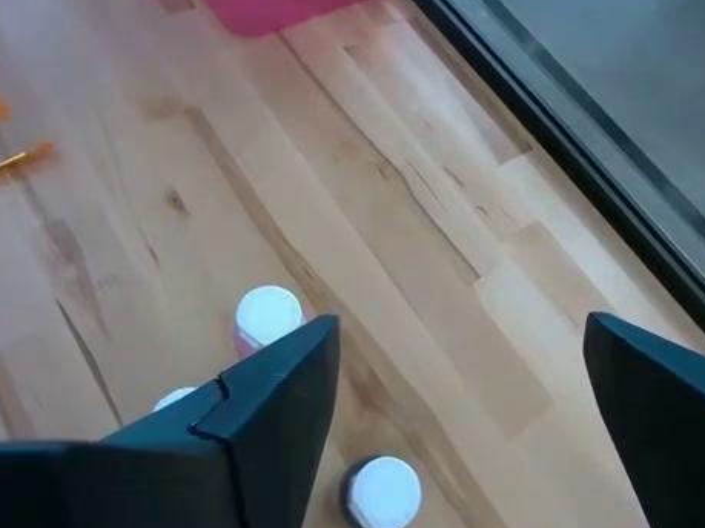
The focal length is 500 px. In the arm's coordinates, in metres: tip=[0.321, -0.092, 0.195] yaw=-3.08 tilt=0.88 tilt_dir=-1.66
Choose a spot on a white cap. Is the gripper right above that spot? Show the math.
White cap: pixel (384, 488)
Going straight down, the gripper lands at: (380, 454)
Gap right in the picture ≈ -0.007 m
Gap up in the picture ≈ -0.025 m
Picture right, in the arm's axes = (cos(yaw), sin(yaw)) = (cos(-3.08), sin(-3.08)) = (-0.998, -0.062)
Picture up, in the arm's axes = (-sin(yaw), cos(yaw)) = (0.062, -0.998)
Move = gap right * picture right + gap up * picture up = -0.007 * (-0.998, -0.062) + (-0.025) * (0.062, -0.998) = (0.005, 0.025) m
New position = tip + move = (0.321, -0.092) + (0.005, 0.025) = (0.326, -0.067) m
Length of the move = sqrt(0.005^2 + 0.025^2) = 0.025 m
Lined up (within 0.02 m)? 0.025 >= 0.02, so no
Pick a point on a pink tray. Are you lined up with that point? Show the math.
Pink tray: pixel (257, 6)
Going straight down, the gripper lands at: (380, 454)
Gap right in the picture ≈ -0.121 m
Gap up in the picture ≈ 0.339 m
Picture right, in the arm's axes = (cos(yaw), sin(yaw)) = (cos(-3.08), sin(-3.08)) = (-0.998, -0.062)
Picture up, in the arm's axes = (-sin(yaw), cos(yaw)) = (0.062, -0.998)
Move = gap right * picture right + gap up * picture up = -0.121 * (-0.998, -0.062) + 0.339 * (0.062, -0.998) = (0.142, -0.331) m
New position = tip + move = (0.321, -0.092) + (0.142, -0.331) = (0.463, -0.423) m
Length of the move = sqrt(0.142^2 + (-0.331)^2) = 0.360 m
Lined up (within 0.02 m)? 0.360 >= 0.02, so no
